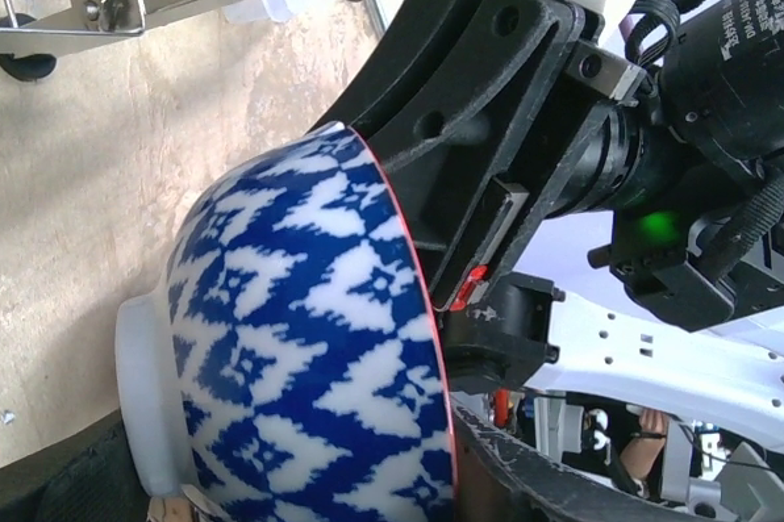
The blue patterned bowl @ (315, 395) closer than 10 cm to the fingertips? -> yes
